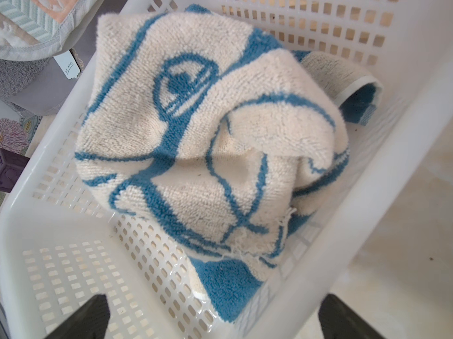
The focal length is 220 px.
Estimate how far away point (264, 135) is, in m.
0.11
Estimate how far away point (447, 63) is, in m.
0.09
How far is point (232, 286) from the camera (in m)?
0.16
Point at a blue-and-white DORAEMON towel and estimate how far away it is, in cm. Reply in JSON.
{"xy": [212, 143], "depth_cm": 12.4}
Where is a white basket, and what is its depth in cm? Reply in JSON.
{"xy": [73, 250], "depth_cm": 25.6}
